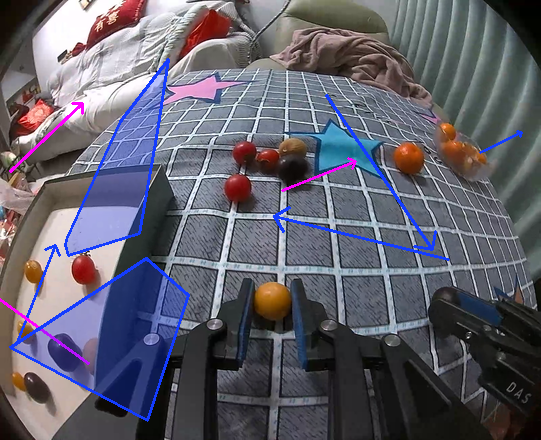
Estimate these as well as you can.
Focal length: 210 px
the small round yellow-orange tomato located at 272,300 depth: 11 centimetres.
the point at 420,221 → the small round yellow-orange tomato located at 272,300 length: 16 centimetres.
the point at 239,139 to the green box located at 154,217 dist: 12 centimetres.
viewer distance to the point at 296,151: 18 centimetres.
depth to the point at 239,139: 20 centimetres.
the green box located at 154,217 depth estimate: 14 centimetres.
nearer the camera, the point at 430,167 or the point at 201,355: The point at 201,355.
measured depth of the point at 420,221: 17 centimetres.
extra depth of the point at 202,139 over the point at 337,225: 5 centimetres.
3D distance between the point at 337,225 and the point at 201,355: 13 centimetres.
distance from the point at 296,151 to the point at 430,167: 21 centimetres.
